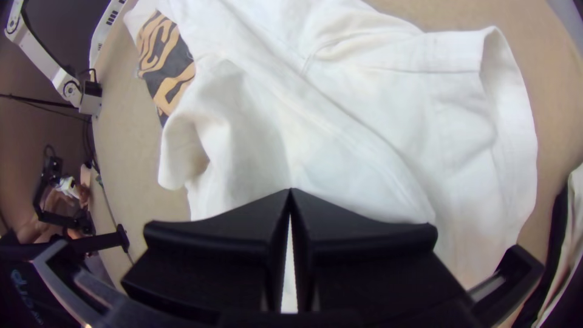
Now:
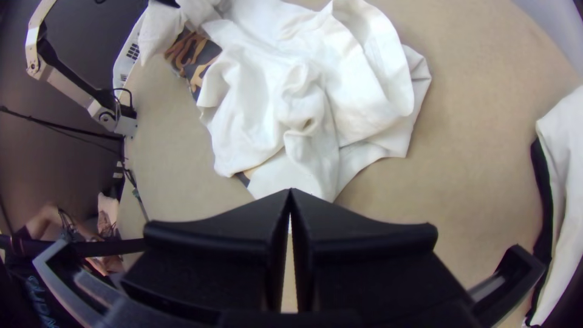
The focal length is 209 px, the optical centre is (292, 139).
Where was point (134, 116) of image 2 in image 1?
[99, 93]
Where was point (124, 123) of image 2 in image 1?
[88, 101]
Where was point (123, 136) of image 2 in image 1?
[89, 115]
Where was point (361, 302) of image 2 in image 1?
on the gripper
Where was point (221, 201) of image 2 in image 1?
[171, 211]
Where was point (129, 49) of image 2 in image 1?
[110, 16]
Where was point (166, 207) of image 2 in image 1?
[124, 202]
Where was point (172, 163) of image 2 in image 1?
[127, 155]
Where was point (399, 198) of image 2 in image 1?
hidden
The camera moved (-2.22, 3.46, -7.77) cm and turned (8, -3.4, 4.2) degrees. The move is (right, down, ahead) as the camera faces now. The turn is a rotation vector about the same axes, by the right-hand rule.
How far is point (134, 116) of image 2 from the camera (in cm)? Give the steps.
Same point in image 1: (99, 93)
Lens distortion: too large to triangulate
Depth by eye ≈ 45.5 cm
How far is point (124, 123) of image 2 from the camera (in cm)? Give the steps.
Same point in image 1: (88, 101)
Lens distortion: too large to triangulate
Depth by eye ≈ 42.3 cm
